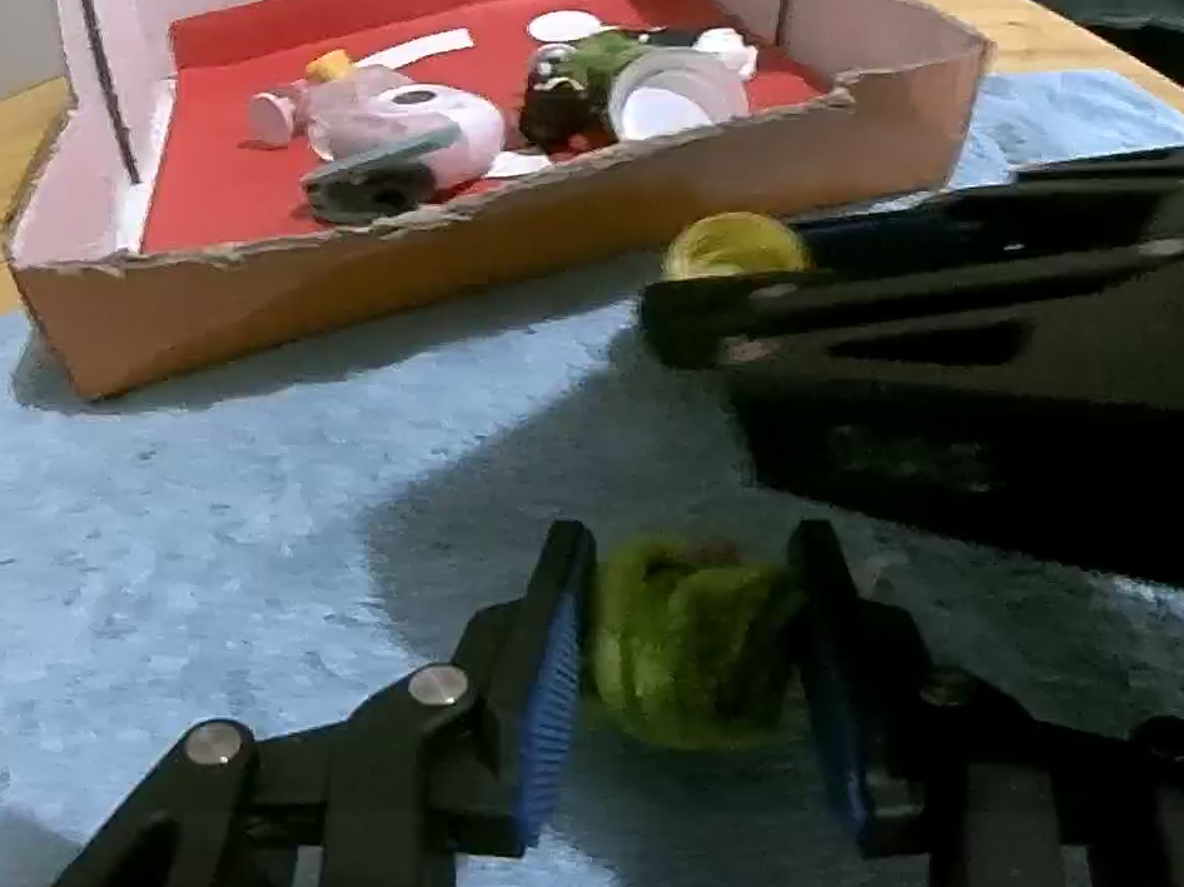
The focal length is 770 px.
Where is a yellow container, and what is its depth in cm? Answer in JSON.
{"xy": [732, 248], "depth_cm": 16.8}
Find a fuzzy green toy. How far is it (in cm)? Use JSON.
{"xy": [688, 651], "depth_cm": 9.5}
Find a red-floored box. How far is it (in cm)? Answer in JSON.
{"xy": [488, 268], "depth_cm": 17.6}
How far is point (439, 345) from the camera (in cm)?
17.5
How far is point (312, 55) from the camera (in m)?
0.285
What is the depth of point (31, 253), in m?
0.125
